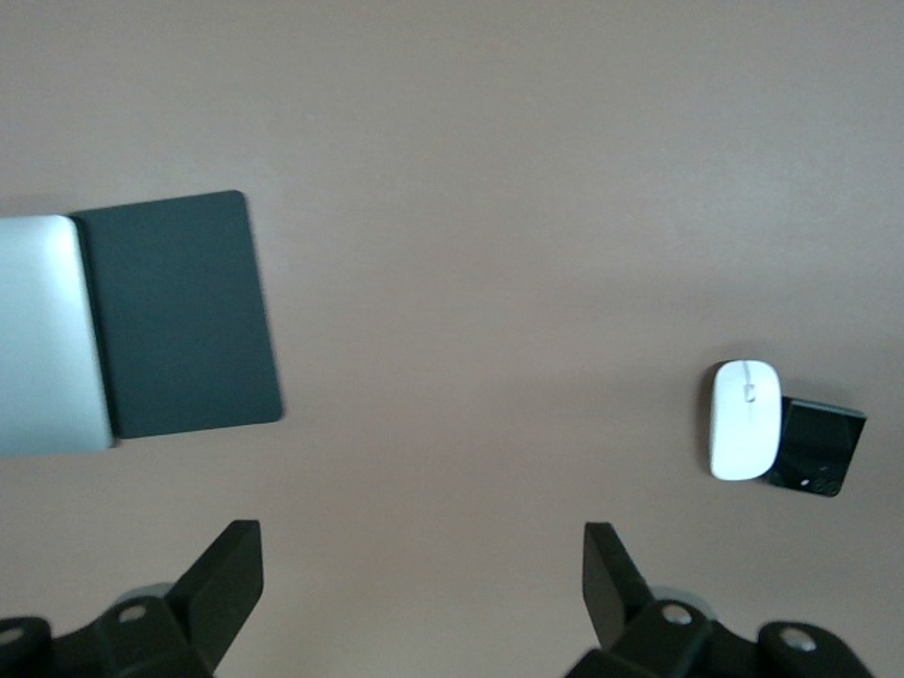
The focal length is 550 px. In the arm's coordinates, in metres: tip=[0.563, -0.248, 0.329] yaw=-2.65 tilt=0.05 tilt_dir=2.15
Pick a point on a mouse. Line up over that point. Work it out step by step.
Mouse: pixel (745, 430)
Going straight down, the gripper lands at: (443, 364)
Gap right in the image ≈ 0.265 m
Gap up in the image ≈ -0.060 m
Image right, in the arm's axes = (cos(yaw), sin(yaw)) = (cos(-2.65), sin(-2.65)) = (-0.882, -0.472)
Image up, in the arm's axes = (-sin(yaw), cos(yaw)) = (0.472, -0.882)
Move = gap right × image right + gap up × image up = 0.265 × (-0.882, -0.472) + (-0.060) × (0.472, -0.882) = (-0.262, -0.072) m
Goal = tip + move = (0.563, -0.248) + (-0.262, -0.072) = (0.301, -0.320) m
Length of the move = √((-0.262)² + (-0.072)²) = 0.272 m
Lined up before moving (within 0.02 m)? 0.272 ≥ 0.02, so no
